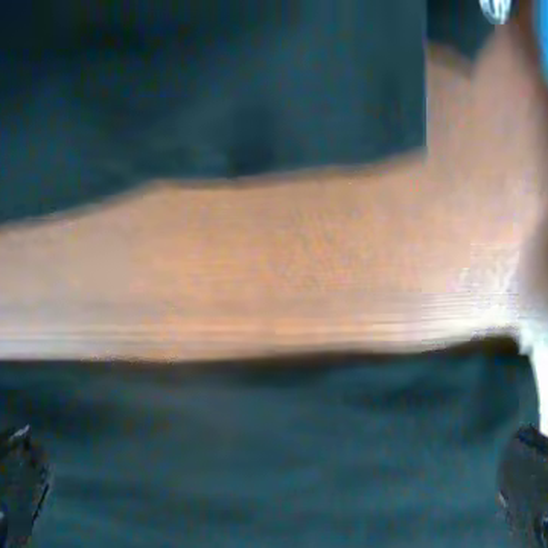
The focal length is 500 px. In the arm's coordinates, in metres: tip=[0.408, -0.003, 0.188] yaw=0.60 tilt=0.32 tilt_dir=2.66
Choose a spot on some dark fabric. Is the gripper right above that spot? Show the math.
Dark fabric: at (324, 457)
Spot straight below the gripper: (325, 286)
Error right in the picture ≈ 0.002 m
Error up in the picture ≈ -0.101 m
Picture right, in the arm's axes = (cos(yaw), sin(yaw)) = (cos(0.60), sin(0.60)) = (0.825, 0.565)
Picture up, in the arm's axes = (-sin(yaw), cos(yaw)) = (-0.565, 0.825)
Move = error right × picture right + error up × picture up = 0.002 × (0.825, 0.565) + (-0.101) × (-0.565, 0.825) = (0.059, -0.082) m
New position = tip + move = (0.408, -0.003) + (0.059, -0.082) = (0.467, -0.085) m
Length of the move = √(0.059² + (-0.082)²) = 0.101 m
Lined up (within 0.02 m)? 0.101 ≥ 0.02, so no
